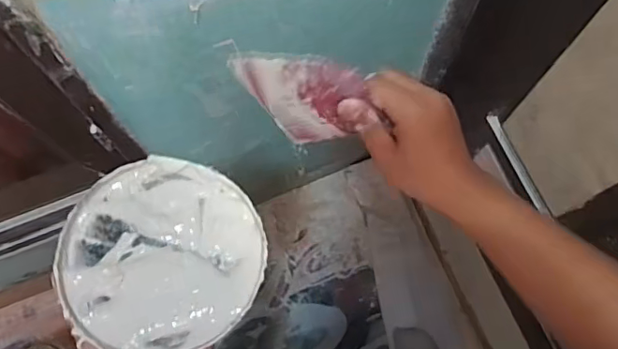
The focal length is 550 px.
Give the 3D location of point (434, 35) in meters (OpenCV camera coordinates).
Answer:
(0.230, -0.254, 0.994)

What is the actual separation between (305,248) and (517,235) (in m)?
1.084

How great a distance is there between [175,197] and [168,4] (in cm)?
31.7

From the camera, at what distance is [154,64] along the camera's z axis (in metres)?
0.765

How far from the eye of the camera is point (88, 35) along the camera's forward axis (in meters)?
0.649

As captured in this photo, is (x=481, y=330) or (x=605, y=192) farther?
(x=481, y=330)

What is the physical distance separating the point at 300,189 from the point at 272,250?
185 mm

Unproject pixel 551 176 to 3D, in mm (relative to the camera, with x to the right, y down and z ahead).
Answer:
(428, 4, 960)

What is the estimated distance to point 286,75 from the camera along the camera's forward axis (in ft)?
1.454

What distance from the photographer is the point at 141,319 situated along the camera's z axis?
0.407 metres

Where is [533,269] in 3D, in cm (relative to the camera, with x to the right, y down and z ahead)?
(18.2, 7.7, 44.4)

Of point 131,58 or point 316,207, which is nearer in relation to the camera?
point 131,58

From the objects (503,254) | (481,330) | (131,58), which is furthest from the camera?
(481,330)

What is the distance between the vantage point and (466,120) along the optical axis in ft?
3.854

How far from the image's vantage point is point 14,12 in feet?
1.891

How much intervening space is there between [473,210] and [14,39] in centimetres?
52.9

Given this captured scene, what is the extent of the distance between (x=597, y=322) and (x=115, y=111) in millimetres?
696

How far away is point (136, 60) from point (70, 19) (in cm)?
12.7

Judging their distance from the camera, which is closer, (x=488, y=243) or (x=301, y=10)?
(x=488, y=243)

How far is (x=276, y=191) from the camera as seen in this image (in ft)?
4.924

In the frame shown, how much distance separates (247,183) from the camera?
1.465m

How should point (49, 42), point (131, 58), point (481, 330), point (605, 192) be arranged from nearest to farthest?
point (49, 42), point (131, 58), point (605, 192), point (481, 330)

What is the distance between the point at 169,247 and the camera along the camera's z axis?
427mm
